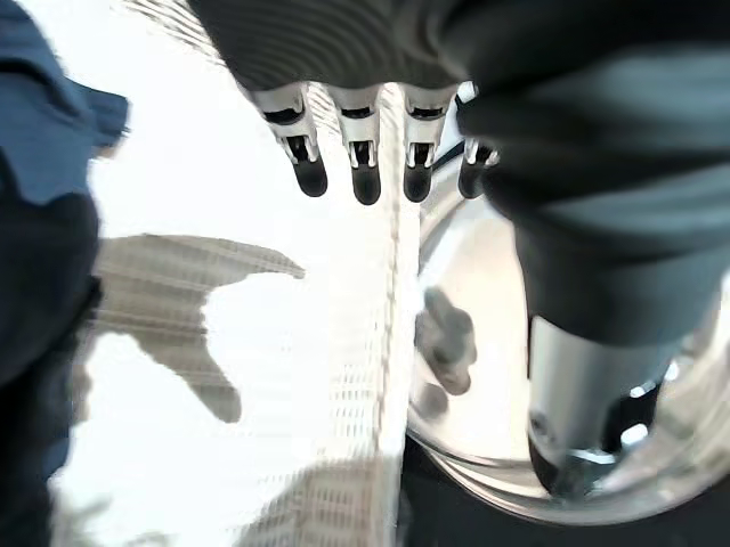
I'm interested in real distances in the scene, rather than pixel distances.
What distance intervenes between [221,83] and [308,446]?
276 millimetres

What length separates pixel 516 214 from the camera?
6.1 cm

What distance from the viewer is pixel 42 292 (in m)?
0.13

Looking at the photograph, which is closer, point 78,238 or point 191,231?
point 78,238

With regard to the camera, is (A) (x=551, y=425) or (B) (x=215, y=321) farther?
(B) (x=215, y=321)

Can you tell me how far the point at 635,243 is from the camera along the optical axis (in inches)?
2.06

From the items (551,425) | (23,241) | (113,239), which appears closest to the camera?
(551,425)

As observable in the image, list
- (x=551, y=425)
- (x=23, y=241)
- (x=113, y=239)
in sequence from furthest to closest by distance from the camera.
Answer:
(x=113, y=239) → (x=23, y=241) → (x=551, y=425)

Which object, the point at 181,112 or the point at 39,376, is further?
the point at 181,112

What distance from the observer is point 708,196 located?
4.9 cm

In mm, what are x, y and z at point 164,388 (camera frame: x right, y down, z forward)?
(-124, 56, 213)

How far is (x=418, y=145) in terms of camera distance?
0.460 ft

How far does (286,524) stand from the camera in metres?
0.24

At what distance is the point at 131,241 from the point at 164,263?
2.2 centimetres

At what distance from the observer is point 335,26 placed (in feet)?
0.22

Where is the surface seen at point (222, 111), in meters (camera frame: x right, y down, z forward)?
(-0.112, -0.137, 0.267)

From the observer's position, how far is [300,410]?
259mm

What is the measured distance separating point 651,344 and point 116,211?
0.849 feet

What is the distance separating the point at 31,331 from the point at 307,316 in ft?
0.55

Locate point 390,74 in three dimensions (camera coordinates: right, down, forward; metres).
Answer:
(0.004, -0.047, 0.077)

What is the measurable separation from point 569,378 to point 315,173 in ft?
0.40

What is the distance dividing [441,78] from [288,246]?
8.60 inches

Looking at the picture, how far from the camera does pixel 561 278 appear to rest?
0.202ft
